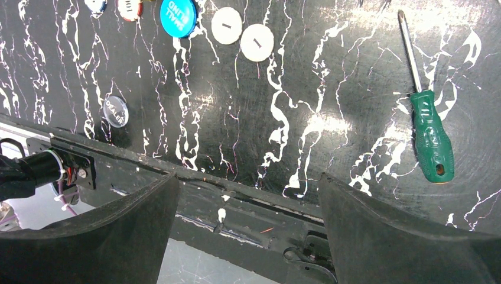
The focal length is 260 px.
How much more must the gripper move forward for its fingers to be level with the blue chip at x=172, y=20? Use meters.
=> Estimated 0.238 m.
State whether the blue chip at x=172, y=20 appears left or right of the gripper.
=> Left!
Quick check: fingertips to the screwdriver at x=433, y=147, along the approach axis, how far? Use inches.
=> Approx. 2.4 in.
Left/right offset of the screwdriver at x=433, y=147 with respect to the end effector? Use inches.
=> 6.6 in to the right, roughly.
